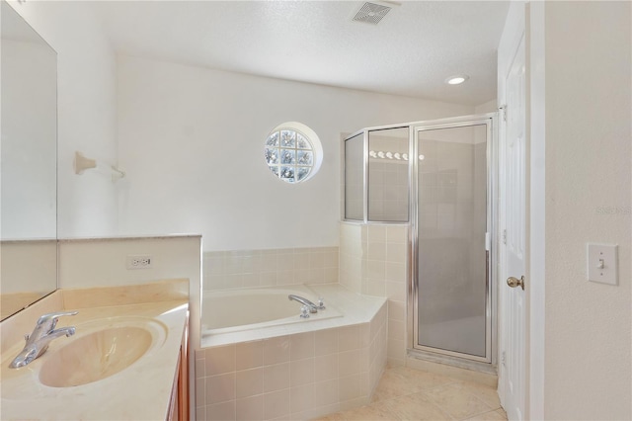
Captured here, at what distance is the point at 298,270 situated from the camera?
2.92 metres

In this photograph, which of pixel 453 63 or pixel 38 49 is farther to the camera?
pixel 453 63

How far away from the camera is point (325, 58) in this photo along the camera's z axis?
2422 millimetres

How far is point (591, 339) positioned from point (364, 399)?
1.41 m

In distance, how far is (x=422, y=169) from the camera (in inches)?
101

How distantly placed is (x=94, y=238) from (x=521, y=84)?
7.13ft

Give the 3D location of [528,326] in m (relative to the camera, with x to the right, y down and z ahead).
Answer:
(0.88, 0.48, 1.21)

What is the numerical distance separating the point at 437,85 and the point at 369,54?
997 millimetres

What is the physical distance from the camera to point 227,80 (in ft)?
8.79

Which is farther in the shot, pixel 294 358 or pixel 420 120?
pixel 420 120

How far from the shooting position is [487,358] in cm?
226

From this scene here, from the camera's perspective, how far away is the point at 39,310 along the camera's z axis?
3.73 feet

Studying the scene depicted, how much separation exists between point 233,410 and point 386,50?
8.73 ft

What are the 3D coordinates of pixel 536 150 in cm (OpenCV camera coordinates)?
(83, -23, 110)

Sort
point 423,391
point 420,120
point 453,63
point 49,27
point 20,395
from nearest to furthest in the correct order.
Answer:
point 20,395 < point 49,27 < point 423,391 < point 453,63 < point 420,120

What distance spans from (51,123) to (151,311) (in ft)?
3.09

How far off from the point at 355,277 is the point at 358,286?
0.35ft

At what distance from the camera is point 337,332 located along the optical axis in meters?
1.86

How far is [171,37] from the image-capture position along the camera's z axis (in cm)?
213

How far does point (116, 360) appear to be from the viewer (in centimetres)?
108

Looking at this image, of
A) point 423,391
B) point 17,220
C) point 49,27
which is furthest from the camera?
point 423,391

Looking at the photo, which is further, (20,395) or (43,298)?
(43,298)

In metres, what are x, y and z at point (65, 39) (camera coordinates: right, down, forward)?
(-1.26, -0.86, 1.46)
